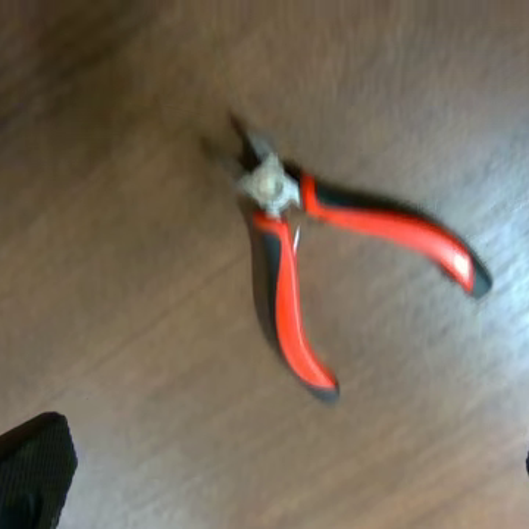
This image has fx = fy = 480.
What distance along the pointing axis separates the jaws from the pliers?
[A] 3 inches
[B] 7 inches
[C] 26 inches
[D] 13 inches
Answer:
A
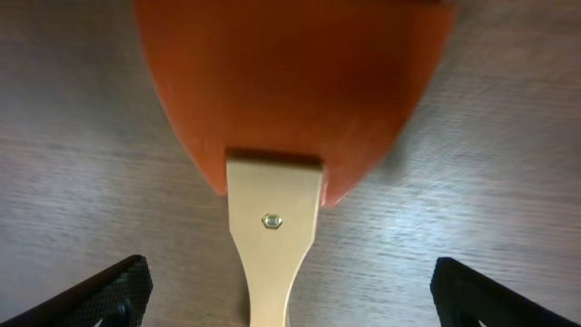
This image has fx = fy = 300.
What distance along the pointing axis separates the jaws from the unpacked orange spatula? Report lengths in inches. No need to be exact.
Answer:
1 inch
